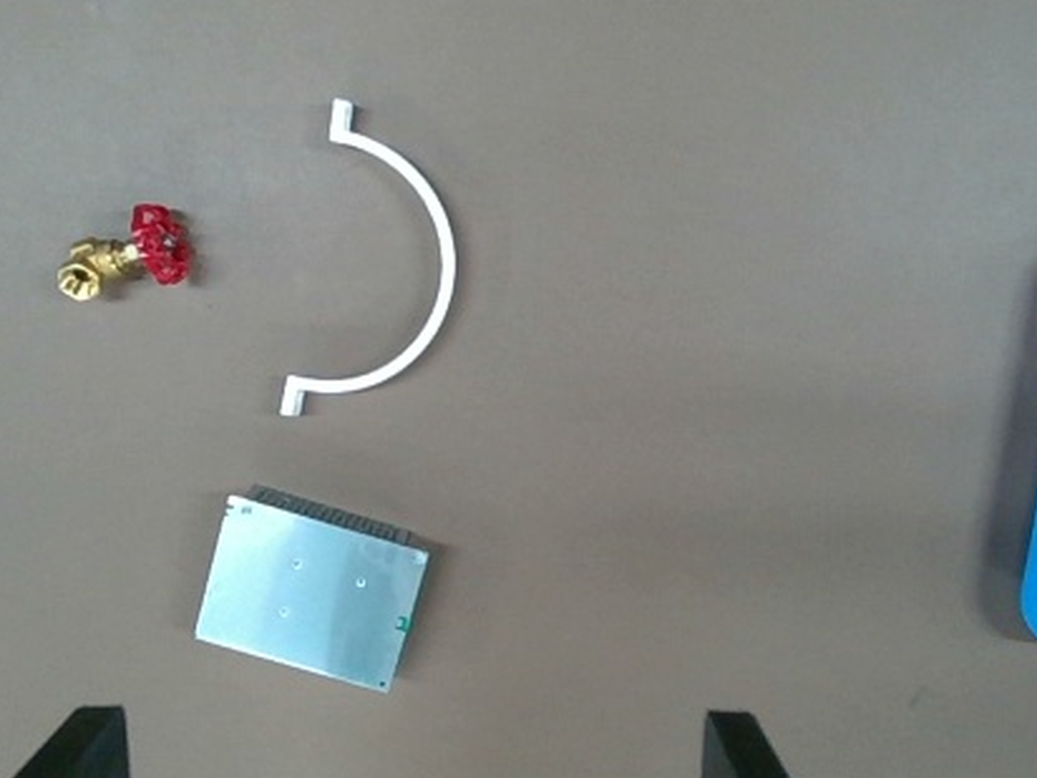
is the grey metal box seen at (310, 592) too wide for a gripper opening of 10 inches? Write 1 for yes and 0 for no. 0
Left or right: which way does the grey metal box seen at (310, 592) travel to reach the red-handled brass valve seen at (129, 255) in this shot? Left.
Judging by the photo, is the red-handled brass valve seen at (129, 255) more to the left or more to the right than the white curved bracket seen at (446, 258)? Left.
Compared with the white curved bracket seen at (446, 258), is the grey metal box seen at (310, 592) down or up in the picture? Down.
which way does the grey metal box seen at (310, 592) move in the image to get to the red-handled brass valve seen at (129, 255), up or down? Up.
